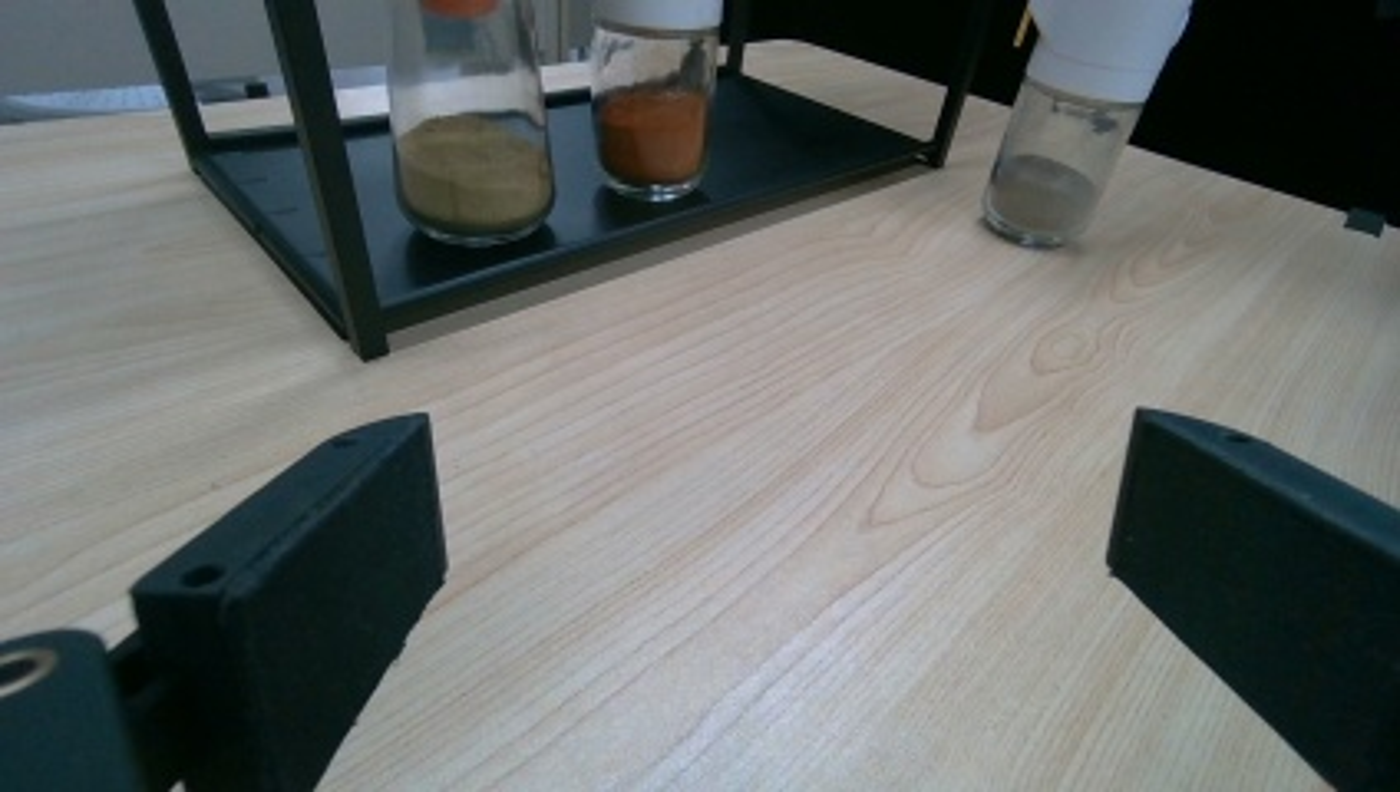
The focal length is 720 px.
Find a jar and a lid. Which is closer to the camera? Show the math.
Jar: pixel (473, 169), depth: about 28.6 cm
Lid: pixel (1104, 41), depth: about 32.9 cm
Comparison: 28.6 < 32.9
Closer: jar
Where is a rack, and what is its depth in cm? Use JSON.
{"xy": [321, 166], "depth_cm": 21.7}
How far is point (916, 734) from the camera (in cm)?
16.6
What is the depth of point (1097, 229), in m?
0.439
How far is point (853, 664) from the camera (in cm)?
18.0
